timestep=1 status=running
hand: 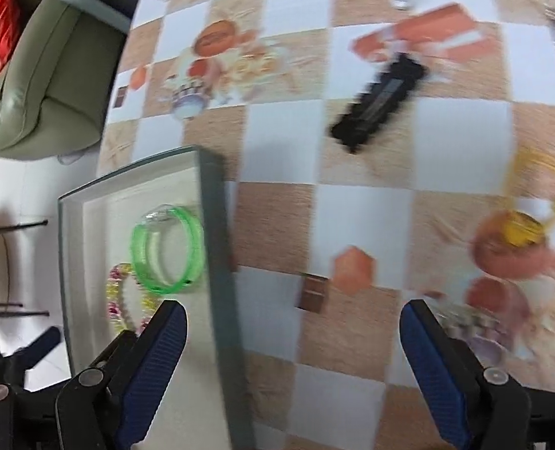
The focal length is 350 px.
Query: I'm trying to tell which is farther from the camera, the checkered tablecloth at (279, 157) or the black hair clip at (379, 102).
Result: checkered tablecloth
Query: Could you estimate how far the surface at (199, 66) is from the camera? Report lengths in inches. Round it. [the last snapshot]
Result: 12
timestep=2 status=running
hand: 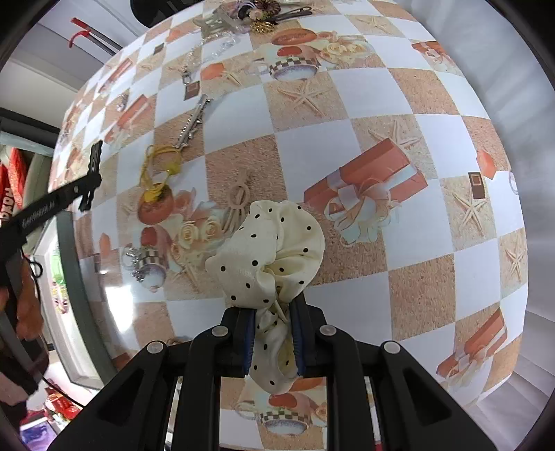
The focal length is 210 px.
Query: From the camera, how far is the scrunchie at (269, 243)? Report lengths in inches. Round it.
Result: 4
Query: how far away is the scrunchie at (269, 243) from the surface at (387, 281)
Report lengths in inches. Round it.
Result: 4
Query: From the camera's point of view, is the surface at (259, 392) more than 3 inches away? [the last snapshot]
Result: yes
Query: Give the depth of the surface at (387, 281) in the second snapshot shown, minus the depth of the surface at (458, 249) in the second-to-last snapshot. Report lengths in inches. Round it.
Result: -2
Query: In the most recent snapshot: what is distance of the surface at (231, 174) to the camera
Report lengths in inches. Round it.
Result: 7
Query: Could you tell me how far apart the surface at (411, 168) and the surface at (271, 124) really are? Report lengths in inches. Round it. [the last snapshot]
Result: 5
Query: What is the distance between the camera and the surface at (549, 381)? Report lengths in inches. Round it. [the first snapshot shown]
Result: 6
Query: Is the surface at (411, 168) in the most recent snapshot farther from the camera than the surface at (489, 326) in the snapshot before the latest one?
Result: no
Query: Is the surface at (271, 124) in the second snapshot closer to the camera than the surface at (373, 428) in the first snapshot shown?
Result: yes
